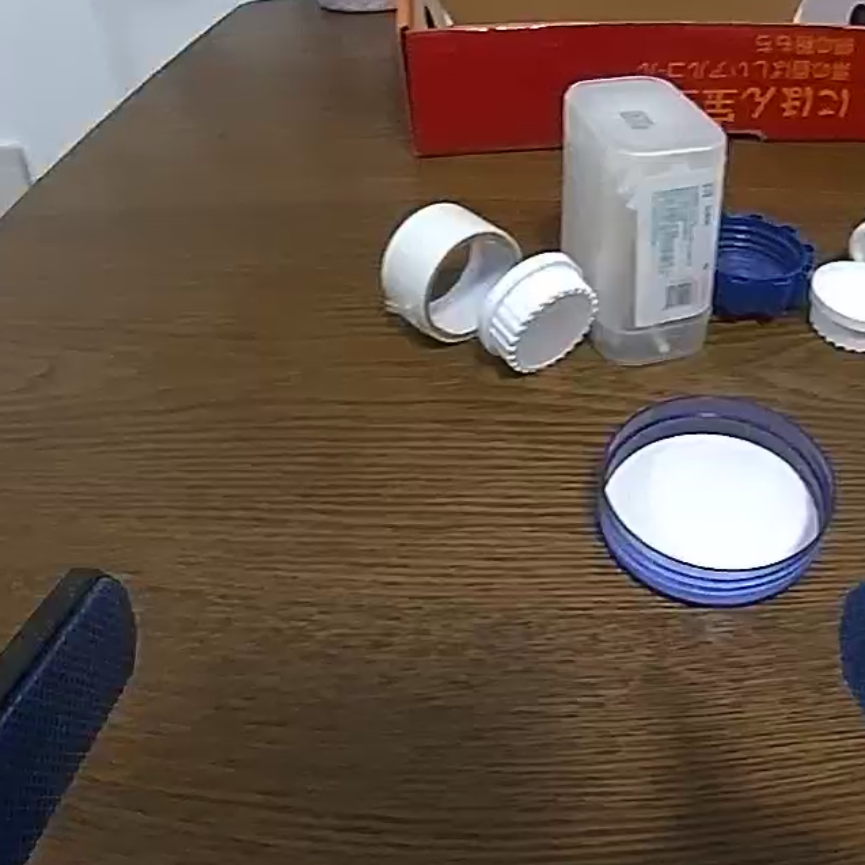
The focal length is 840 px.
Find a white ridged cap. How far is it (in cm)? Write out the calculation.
Position in the image: (539, 311)
Edges: (487, 348), (584, 279)
Size in the image = √((584 − 487)² + (348 − 279)²) = 119 px
True size ≈ 3.8 cm
Distance = focal length × true size / size in the image = 840 × 3.8 / 119 = 26.8 cm
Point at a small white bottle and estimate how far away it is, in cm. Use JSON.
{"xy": [644, 152], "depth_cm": 23.9}
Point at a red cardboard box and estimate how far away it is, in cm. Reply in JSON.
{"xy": [773, 42], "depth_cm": 39.2}
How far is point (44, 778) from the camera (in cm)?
7.3
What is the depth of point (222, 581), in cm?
21.6
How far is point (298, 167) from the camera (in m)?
0.423
